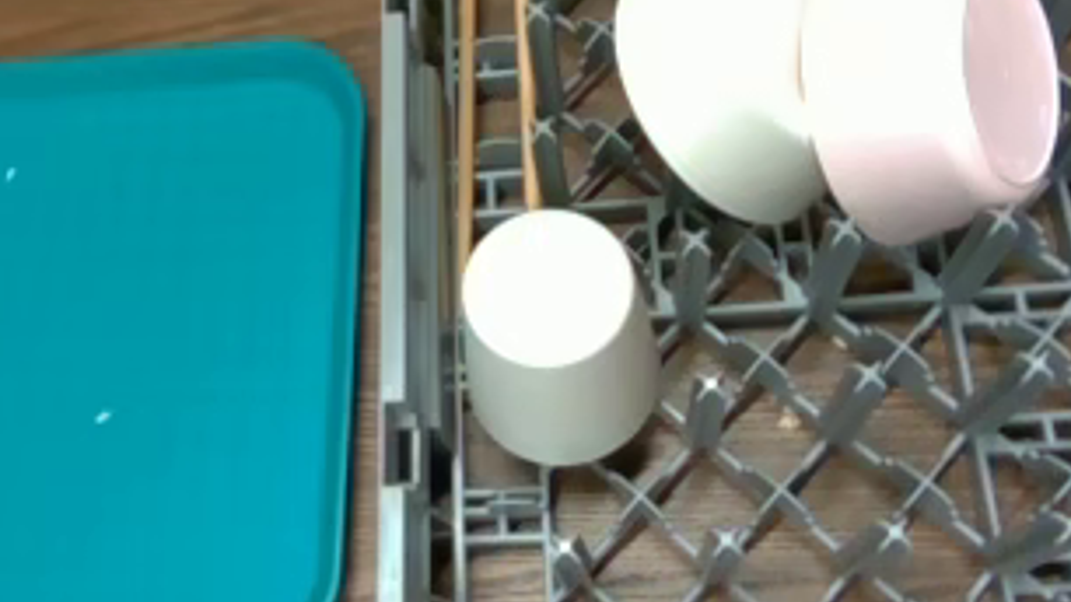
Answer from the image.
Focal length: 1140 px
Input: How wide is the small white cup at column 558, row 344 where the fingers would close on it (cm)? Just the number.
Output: 6.2
